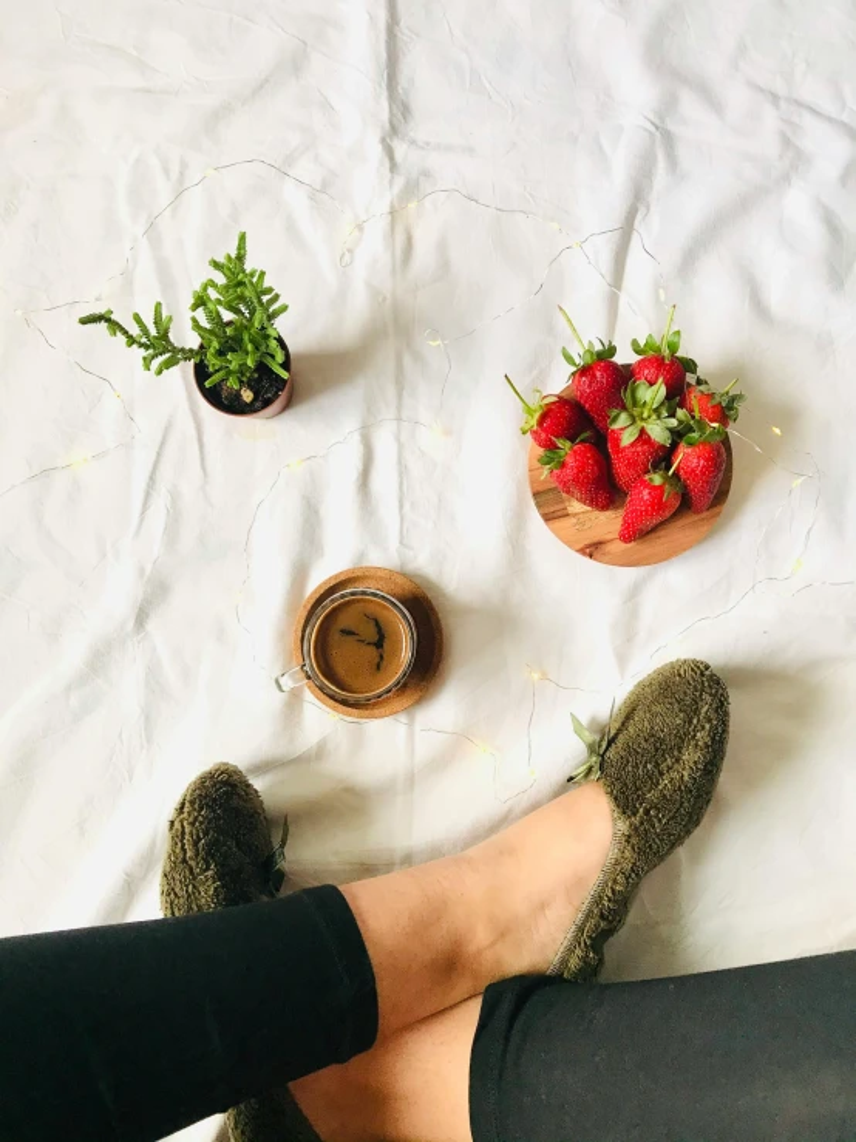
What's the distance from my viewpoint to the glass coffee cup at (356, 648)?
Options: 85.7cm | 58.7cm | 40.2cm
85.7cm
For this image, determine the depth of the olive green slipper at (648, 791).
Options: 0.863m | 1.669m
0.863m
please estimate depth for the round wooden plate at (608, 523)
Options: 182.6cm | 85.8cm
85.8cm
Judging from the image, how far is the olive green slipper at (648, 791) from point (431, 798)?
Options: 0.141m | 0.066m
0.141m
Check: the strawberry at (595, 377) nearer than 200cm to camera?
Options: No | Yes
Yes
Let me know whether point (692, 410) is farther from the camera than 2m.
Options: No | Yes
No
